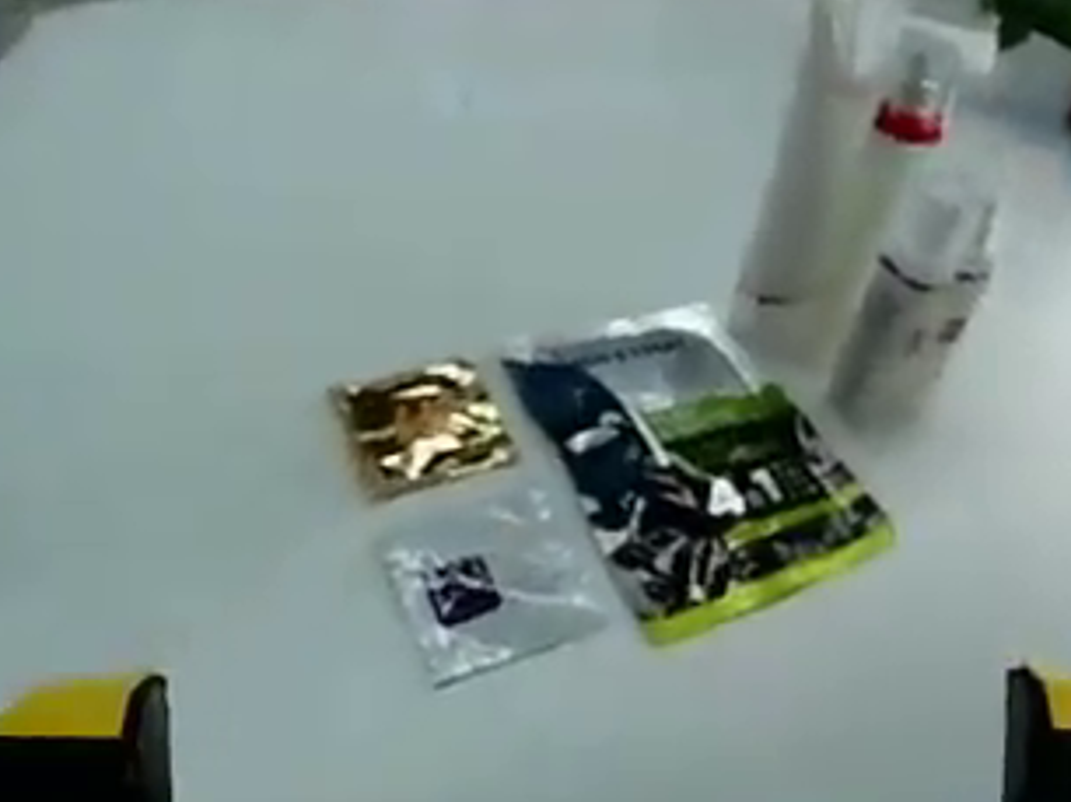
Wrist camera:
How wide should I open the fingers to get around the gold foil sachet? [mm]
62 mm
